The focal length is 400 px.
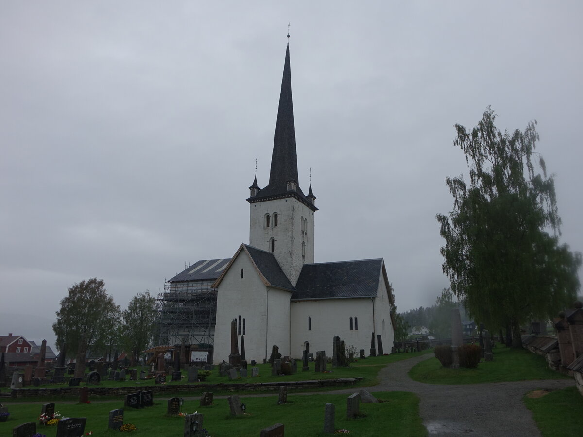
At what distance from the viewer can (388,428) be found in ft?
33.3

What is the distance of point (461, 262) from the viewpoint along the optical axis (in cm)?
2650

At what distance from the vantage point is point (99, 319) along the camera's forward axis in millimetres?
52688

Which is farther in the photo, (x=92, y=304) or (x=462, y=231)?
(x=92, y=304)

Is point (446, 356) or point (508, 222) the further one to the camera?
point (508, 222)

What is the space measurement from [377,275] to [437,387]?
20.8 m

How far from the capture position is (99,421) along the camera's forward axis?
13523mm

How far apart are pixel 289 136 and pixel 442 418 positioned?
38.5 m

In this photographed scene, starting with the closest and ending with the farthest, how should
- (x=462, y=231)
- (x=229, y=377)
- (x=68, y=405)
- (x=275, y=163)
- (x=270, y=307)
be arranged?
(x=68, y=405), (x=229, y=377), (x=462, y=231), (x=270, y=307), (x=275, y=163)

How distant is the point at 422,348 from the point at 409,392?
27.6 meters

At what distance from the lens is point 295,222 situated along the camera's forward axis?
41750mm

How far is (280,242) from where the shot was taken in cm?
4138

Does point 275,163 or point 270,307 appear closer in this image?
point 270,307

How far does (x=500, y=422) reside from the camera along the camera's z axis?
1052cm

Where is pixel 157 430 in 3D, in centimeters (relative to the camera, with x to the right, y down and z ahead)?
(-391, 622, 1166)

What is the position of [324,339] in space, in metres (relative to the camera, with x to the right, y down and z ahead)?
(2.99, 10.99, 36.31)

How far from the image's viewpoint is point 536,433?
9.38 metres

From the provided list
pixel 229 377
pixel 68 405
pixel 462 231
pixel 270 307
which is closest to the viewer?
pixel 68 405

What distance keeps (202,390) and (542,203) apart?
23674mm

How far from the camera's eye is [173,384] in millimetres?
20938

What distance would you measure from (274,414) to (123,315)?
161 feet

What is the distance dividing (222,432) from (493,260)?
66.5 ft

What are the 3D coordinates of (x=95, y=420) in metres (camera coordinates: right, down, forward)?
(-6.86, 7.07, 13.96)
